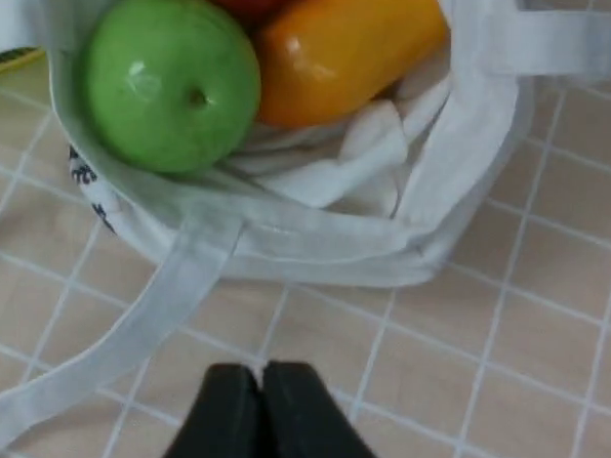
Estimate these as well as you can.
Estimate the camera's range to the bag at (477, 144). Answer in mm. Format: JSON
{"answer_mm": 404}
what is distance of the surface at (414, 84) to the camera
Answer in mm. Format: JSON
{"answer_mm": 453}
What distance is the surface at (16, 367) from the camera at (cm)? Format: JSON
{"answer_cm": 42.5}
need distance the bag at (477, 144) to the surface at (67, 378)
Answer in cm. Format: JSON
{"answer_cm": 19.9}
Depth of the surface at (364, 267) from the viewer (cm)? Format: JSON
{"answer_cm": 41.7}
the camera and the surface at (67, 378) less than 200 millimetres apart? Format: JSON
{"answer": false}
